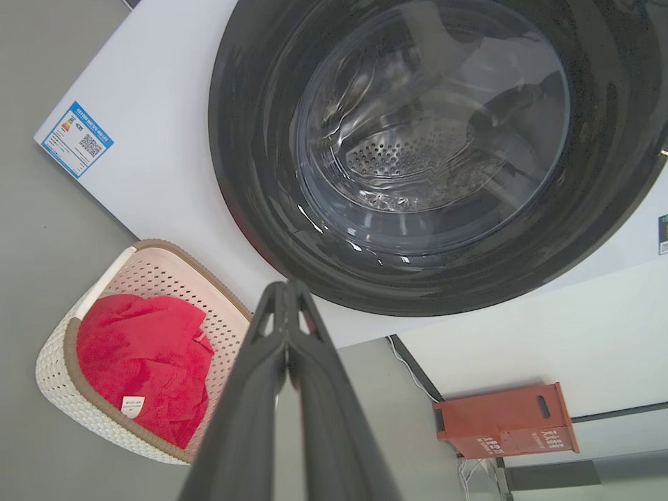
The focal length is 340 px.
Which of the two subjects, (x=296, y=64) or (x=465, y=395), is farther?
(x=465, y=395)

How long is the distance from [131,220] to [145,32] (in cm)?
28.9

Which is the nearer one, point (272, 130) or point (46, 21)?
point (272, 130)

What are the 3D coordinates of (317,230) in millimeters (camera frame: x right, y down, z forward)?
(-23, -27, 461)

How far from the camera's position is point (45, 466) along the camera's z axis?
340mm

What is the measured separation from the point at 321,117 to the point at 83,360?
0.412 meters

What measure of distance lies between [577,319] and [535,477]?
4.065 feet

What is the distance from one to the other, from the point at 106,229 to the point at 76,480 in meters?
0.351

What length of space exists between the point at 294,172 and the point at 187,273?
8.50 inches

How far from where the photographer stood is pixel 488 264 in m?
0.459

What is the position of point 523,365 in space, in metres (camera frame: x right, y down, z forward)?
(0.724, 0.443, 1.395)

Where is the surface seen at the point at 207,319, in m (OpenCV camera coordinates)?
(-0.205, 0.111, 0.528)

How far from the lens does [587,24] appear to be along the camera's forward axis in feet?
0.985

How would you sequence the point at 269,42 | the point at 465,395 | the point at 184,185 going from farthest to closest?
1. the point at 465,395
2. the point at 184,185
3. the point at 269,42

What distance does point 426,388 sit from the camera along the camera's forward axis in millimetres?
1540

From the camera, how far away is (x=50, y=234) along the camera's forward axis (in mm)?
432

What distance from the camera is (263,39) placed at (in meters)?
0.318

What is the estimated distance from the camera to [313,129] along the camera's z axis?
1.356ft

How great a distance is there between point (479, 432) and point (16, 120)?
171.7 centimetres

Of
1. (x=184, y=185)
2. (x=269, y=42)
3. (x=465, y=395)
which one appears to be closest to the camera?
(x=269, y=42)

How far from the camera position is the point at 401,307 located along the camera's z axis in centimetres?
51.2

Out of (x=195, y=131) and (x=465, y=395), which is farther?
(x=465, y=395)

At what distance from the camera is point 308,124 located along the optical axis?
40.8 cm
